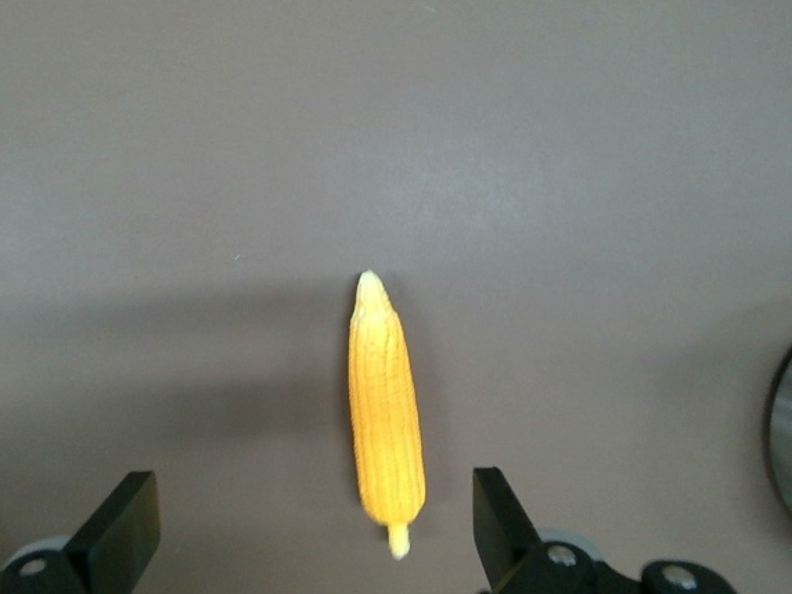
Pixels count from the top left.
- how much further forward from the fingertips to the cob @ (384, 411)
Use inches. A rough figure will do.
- 8 in
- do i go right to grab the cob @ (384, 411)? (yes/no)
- yes
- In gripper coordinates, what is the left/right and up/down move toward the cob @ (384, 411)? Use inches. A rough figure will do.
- right: 1 in, down: 2 in
